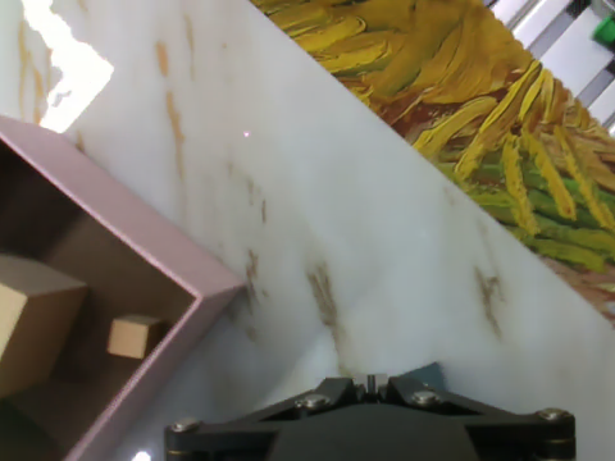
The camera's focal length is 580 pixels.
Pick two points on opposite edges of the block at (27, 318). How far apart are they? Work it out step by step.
Actual size ≈ 6.9 cm
Opposite edges: (27, 260), (27, 387)
Apparent size = 387 − 260 = 127 px
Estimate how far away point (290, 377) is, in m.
0.337
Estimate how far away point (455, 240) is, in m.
0.334
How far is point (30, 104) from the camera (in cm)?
34.2
